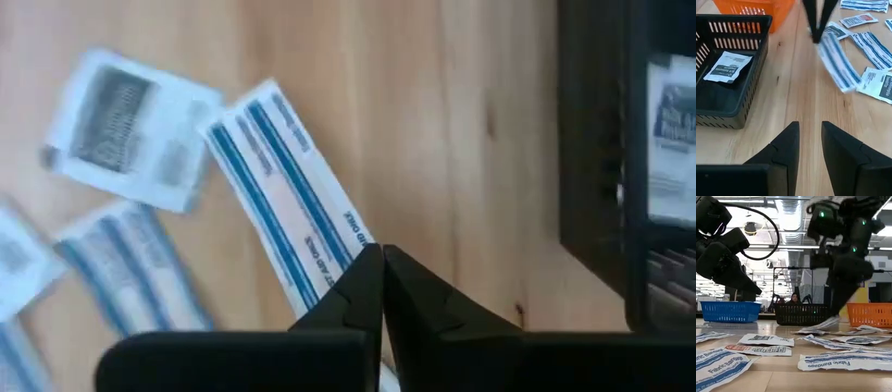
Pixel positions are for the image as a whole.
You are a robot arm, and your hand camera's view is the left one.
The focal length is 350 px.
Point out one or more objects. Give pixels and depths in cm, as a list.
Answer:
- narrow blue-striped bandage strip (273, 186): 13.6 cm

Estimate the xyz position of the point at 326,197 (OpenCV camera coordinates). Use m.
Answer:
(-0.008, 0.000, 0.136)

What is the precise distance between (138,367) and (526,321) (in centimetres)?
14.1

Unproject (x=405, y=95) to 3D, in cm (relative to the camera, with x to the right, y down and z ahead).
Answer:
(2.2, -3.9, 13.5)

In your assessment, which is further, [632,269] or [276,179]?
[276,179]

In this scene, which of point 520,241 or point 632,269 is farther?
point 520,241

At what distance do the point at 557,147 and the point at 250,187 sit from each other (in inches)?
4.68

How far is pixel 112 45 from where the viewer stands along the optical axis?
134 millimetres

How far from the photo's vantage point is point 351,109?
13.5 cm

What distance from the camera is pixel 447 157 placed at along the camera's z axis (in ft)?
0.45

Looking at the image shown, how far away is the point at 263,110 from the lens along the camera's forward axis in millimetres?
134

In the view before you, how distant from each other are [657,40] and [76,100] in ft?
0.71

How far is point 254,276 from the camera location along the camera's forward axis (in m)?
0.14

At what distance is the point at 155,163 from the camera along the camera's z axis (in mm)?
134

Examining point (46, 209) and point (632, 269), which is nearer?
point (632, 269)

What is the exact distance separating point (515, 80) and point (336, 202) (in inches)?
3.25

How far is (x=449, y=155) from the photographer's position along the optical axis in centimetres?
13.6

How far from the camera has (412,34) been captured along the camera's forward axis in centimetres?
13.4
